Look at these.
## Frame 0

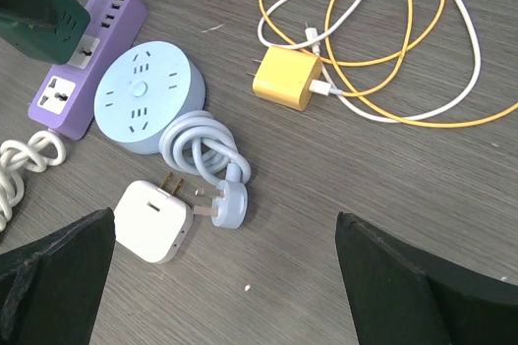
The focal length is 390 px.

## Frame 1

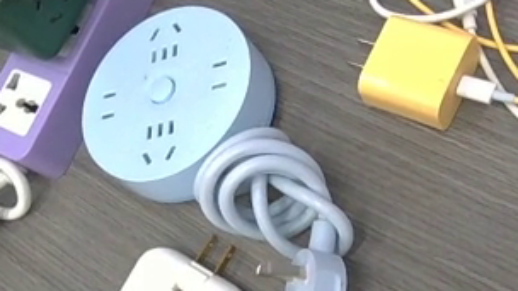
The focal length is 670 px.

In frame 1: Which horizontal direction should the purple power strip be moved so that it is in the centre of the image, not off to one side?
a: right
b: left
a
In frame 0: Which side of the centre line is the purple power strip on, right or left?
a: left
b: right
a
